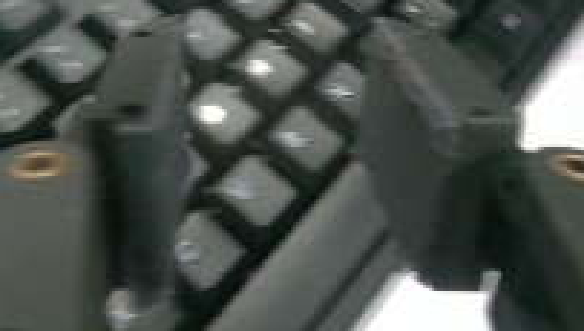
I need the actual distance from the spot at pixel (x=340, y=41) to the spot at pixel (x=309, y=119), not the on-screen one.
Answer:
roughly 2.7 centimeters
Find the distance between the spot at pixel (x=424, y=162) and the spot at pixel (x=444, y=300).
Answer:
roughly 8.0 centimeters
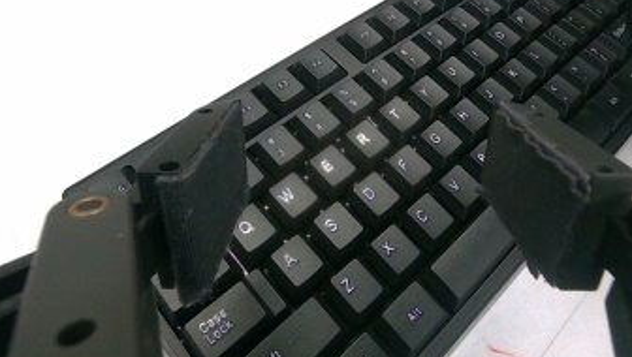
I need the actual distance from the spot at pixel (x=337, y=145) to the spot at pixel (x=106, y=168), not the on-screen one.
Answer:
roughly 8.5 centimeters
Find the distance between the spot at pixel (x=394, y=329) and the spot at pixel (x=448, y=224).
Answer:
roughly 4.2 centimeters
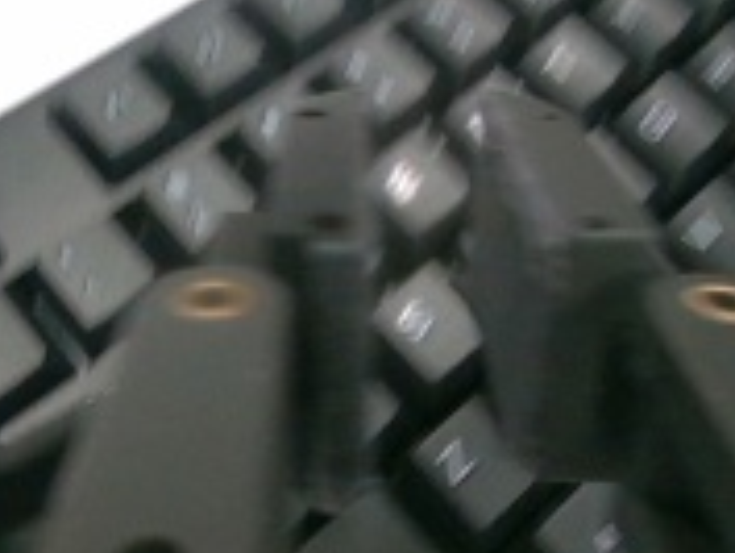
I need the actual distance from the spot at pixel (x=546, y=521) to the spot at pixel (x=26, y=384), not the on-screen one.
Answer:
roughly 7.5 centimeters
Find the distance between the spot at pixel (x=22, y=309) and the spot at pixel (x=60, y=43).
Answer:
roughly 6.6 centimeters
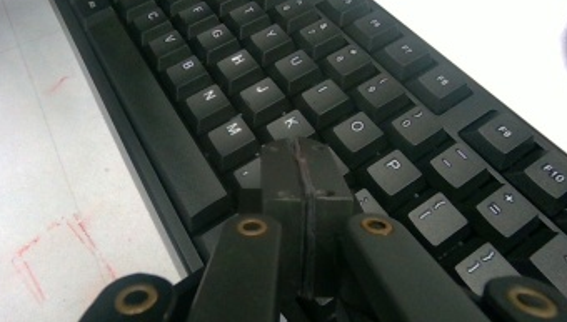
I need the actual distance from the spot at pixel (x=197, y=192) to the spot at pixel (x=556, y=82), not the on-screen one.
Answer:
roughly 16.6 centimeters
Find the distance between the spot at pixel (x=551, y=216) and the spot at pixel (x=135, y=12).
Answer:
roughly 18.2 centimeters
